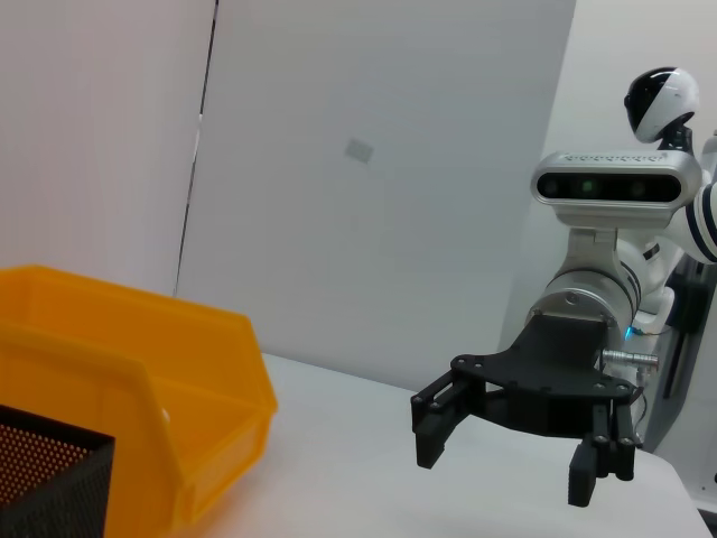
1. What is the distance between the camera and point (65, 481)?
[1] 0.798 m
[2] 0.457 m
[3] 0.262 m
[3]
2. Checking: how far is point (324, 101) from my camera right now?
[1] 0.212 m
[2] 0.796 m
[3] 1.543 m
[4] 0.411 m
[2]
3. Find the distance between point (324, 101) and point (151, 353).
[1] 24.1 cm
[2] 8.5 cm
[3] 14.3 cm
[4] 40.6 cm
[4]
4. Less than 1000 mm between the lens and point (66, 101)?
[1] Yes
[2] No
[1]
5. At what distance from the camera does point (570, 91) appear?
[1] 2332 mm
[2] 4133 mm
[1]
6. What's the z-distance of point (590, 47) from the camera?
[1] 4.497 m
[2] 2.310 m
[2]
